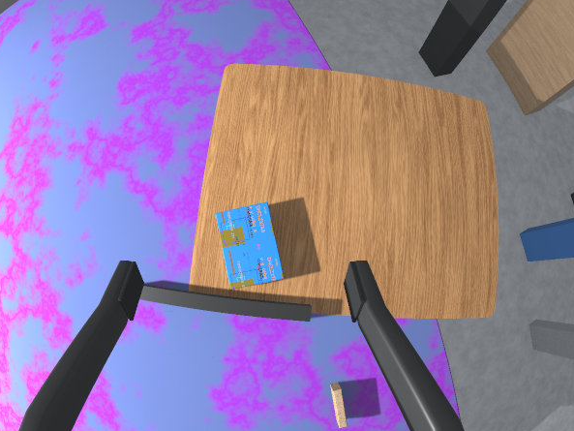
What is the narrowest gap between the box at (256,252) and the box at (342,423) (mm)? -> 142
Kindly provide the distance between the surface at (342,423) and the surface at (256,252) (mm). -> 225
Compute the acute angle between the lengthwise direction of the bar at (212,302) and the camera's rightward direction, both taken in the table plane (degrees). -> 5
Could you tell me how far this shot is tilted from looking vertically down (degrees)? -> 10
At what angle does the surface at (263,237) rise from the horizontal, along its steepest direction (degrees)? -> 0
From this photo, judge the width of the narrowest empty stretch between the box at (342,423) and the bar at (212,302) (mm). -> 87
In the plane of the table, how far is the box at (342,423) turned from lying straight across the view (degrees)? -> 78
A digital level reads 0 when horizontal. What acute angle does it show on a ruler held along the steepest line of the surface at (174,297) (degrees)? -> 0
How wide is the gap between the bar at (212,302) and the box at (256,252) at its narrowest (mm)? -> 10
